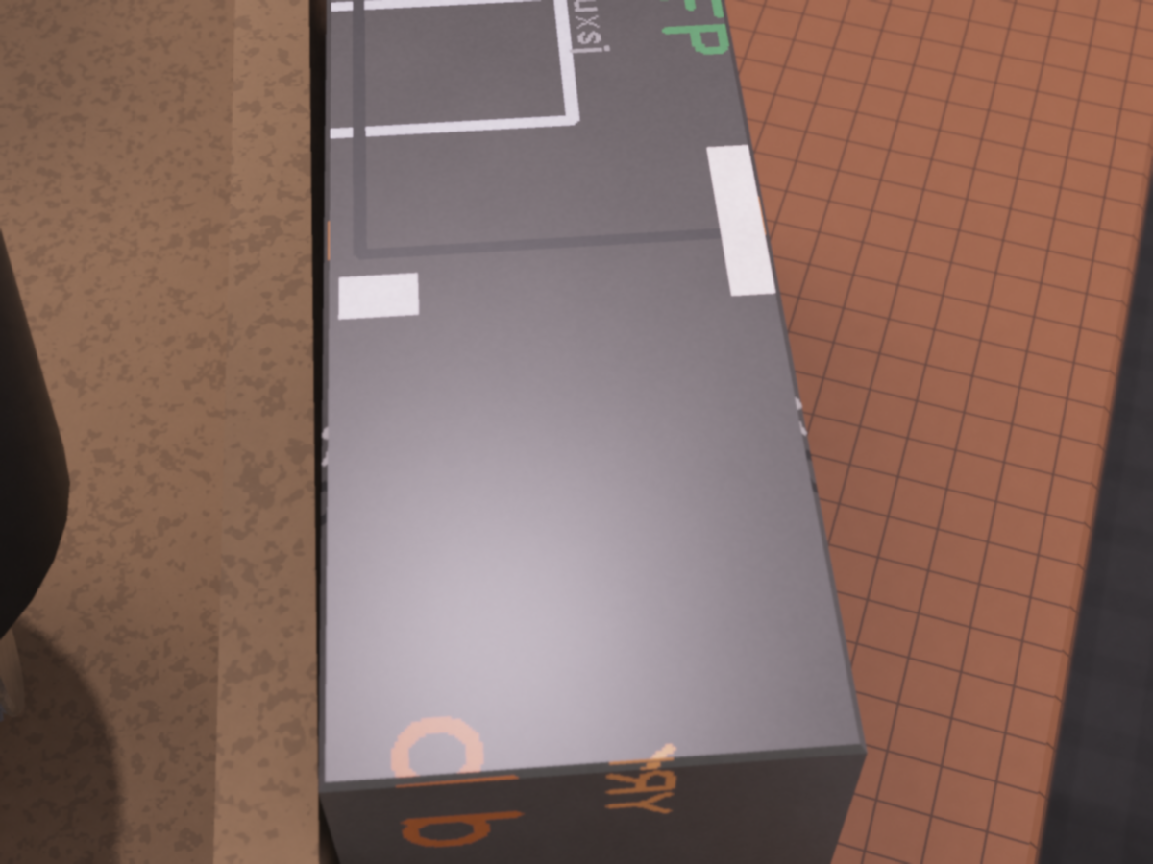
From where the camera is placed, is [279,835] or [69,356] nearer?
[279,835]

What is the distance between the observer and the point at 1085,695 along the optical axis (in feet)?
3.983

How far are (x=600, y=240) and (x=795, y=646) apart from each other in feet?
0.210

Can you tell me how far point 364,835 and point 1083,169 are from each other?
23.7 cm

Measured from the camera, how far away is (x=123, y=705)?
0.283m

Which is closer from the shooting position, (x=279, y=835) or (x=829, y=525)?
(x=279, y=835)

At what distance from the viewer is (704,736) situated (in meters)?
0.184

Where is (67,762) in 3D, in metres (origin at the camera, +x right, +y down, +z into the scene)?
(-0.083, 0.054, 0.277)

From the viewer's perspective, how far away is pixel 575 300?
0.219 meters

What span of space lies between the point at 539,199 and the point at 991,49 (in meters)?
0.189

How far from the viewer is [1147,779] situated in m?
1.177

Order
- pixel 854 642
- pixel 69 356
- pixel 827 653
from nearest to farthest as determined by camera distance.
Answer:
pixel 827 653, pixel 854 642, pixel 69 356

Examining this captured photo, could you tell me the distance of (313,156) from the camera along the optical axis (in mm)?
262

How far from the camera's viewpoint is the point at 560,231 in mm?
226

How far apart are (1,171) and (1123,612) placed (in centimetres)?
105.7

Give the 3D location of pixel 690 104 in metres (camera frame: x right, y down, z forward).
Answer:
(0.016, -0.046, 0.240)

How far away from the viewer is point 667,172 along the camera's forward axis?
23.2cm

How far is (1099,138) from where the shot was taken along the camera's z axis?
14.41 inches

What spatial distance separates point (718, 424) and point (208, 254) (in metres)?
0.164

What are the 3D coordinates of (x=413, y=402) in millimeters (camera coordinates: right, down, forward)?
(-20, -4, 210)

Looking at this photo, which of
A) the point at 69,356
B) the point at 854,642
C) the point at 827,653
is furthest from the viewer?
the point at 69,356

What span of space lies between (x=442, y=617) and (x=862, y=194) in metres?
0.194
